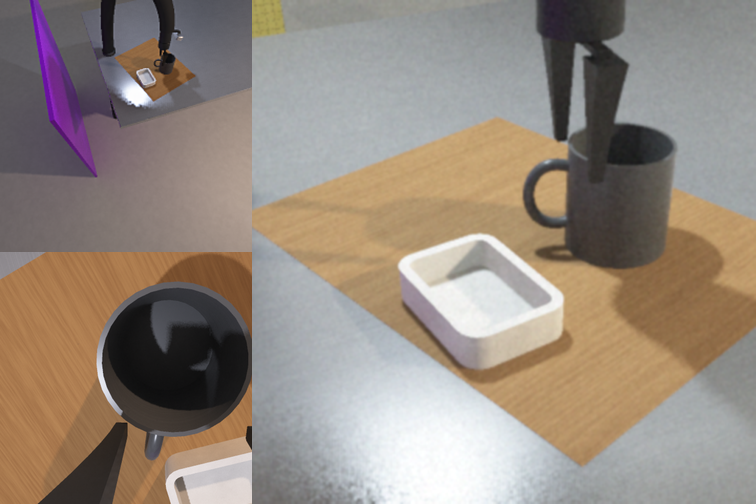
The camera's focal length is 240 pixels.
Query: 57 centimeters: is the spot at pixel (104, 410) farther than that from the camera?
(a) No (b) Yes
Result: (a)
Query: What distance separates the tray near (219, 480) from the camera?
(a) 24 centimeters (b) 12 centimeters
Result: (a)
Query: how far away is the mug near (174, 361) from the camera in this shot
(a) 38 centimeters (b) 22 centimeters
Result: (b)
